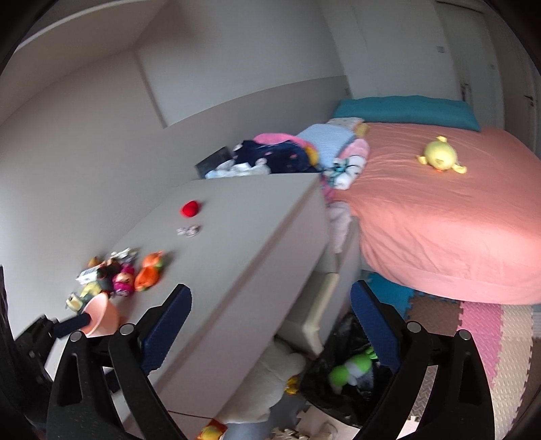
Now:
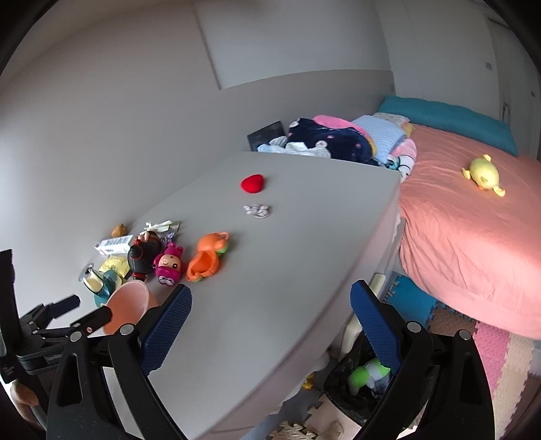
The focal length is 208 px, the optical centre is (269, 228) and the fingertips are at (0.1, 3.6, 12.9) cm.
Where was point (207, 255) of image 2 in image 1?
[148, 270]
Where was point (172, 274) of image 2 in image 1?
[125, 287]
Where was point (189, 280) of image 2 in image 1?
[137, 290]
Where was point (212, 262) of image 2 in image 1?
[151, 274]
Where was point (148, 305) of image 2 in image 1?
[110, 313]
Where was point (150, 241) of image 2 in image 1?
[113, 265]
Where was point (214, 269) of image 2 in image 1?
[154, 279]
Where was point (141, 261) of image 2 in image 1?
[106, 280]
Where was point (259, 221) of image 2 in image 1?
[191, 239]
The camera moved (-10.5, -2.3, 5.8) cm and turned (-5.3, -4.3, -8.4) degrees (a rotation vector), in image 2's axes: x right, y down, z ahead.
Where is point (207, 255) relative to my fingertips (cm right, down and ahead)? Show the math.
In image 1: (148, 270)
Lens distortion: too large to triangulate
Estimated depth ≈ 26.6 cm
Right of the camera ≈ -8.3 cm
Down from the camera ≈ 3.6 cm
Offset = (right, down, depth) - fingertips = (-8.3, 3.6, 26.6) - (0.1, 3.6, 12.9) = (-8.4, 0.0, 13.7) cm
Between the fingers? no
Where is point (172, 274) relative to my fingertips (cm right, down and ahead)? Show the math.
In image 1: (125, 287)
Lens distortion: too large to triangulate
Estimated depth ≈ 25.2 cm
Right of the camera ≈ -13.0 cm
Down from the camera ≈ 6.1 cm
Offset = (right, down, depth) - fingertips = (-13.0, 6.1, 25.2) - (0.1, 3.6, 12.9) = (-13.1, 2.5, 12.3) cm
Between the fingers? no
